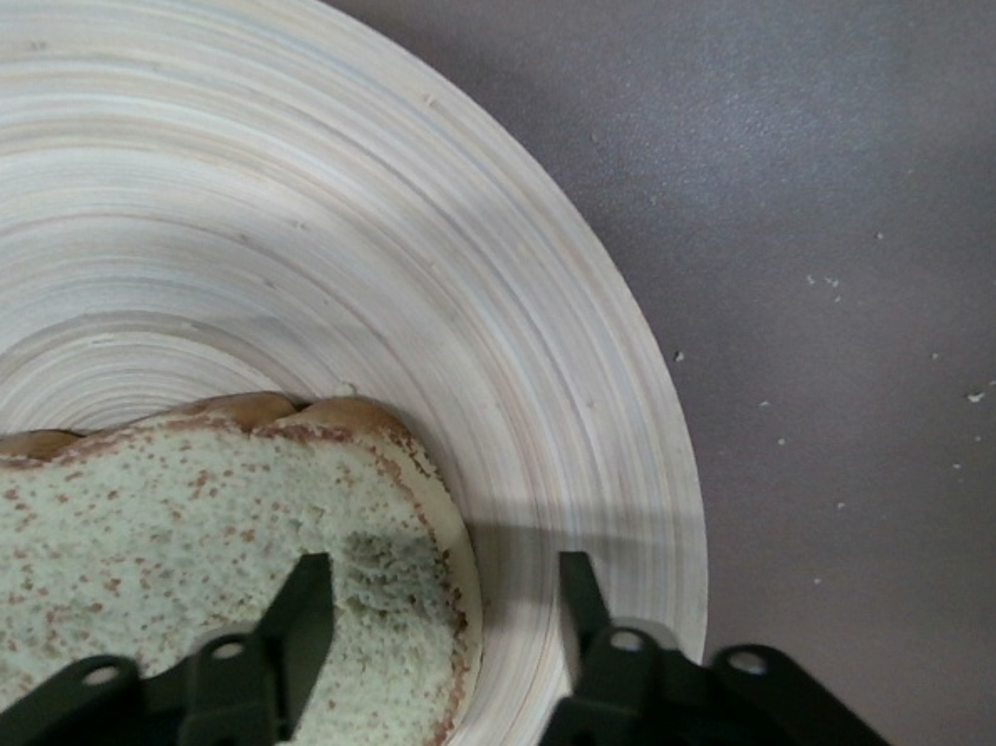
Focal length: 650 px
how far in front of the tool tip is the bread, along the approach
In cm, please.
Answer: 0.9 centimeters.
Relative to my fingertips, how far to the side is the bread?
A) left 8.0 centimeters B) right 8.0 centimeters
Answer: A
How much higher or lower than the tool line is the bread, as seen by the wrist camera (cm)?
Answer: Up 0.8 centimeters.
